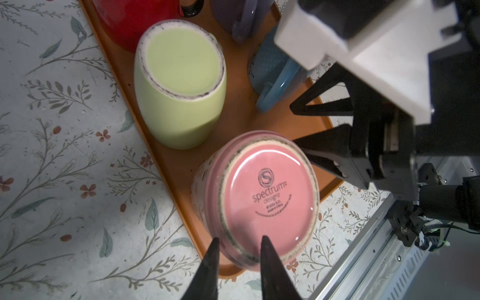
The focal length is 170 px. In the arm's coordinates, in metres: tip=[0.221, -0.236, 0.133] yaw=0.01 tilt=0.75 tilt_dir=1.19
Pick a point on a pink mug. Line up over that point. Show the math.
Pink mug: at (259, 197)
Where the gripper would land: (237, 245)
Offset right in the image ≈ 0.014 m
Offset up in the image ≈ 0.025 m
Image right, in the arm's axes = (cos(yaw), sin(yaw)) = (cos(0.01), sin(0.01)) = (1.000, 0.010)
Image up, in the arm's axes = (-sin(yaw), cos(yaw)) = (-0.010, 1.000)
Move = offset right * image right + offset up * image up = 0.014 * (1.000, 0.010) + 0.025 * (-0.010, 1.000) = (0.014, 0.025) m
Goal = tip + move = (0.221, -0.236) + (0.014, 0.025) = (0.235, -0.211) m
Distance to move = sqrt(0.014^2 + 0.025^2) = 0.029 m
Lined up to begin with (within 0.02 m)? 0.029 >= 0.02, so no
